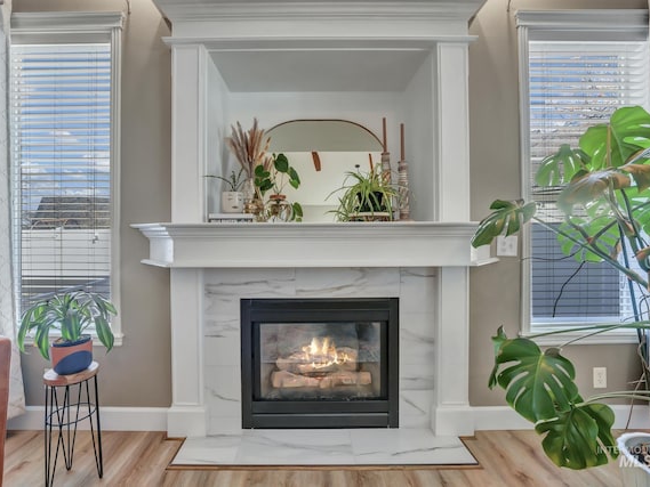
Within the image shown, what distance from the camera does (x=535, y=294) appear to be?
7.73ft

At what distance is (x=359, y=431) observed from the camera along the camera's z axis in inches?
84.0

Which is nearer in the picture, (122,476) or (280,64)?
(122,476)

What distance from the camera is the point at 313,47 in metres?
2.03

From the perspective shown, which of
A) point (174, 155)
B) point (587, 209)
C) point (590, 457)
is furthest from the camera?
point (174, 155)

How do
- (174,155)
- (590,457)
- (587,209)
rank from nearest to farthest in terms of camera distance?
(590,457) → (587,209) → (174,155)

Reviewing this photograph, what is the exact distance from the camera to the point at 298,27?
6.61 feet

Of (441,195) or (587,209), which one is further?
(441,195)

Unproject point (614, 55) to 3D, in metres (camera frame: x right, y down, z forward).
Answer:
(1.67, -1.09, 2.35)

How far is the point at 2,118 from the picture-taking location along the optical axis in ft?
6.89

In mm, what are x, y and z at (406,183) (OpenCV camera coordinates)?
(441, -331, 2193)

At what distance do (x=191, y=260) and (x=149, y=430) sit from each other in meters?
1.05

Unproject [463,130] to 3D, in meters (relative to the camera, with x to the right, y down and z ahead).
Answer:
(0.70, -0.58, 2.06)

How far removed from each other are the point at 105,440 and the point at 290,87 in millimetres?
2232

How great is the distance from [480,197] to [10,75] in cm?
273

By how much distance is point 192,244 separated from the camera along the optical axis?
195 centimetres

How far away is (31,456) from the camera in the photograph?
1.93m

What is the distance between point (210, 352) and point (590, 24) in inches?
110

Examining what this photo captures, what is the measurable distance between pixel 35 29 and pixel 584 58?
10.3 ft

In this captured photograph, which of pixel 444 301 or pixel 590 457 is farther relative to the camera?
pixel 444 301

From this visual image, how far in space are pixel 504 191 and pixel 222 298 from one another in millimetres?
1683

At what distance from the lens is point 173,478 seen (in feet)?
5.77

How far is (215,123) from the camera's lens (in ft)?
7.21
